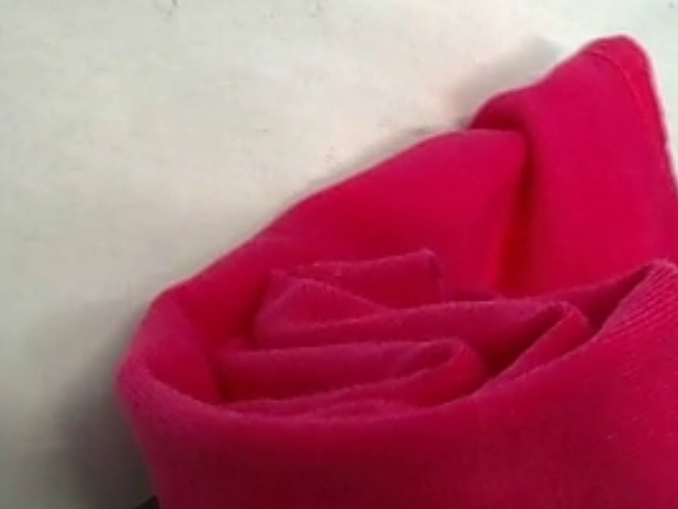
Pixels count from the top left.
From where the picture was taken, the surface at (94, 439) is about 142 mm away.
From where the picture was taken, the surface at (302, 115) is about 180 mm away.
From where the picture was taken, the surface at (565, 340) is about 109 mm away.
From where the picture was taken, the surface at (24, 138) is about 145 mm away.
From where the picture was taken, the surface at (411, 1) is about 206 mm away.
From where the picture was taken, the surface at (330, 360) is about 121 mm away.
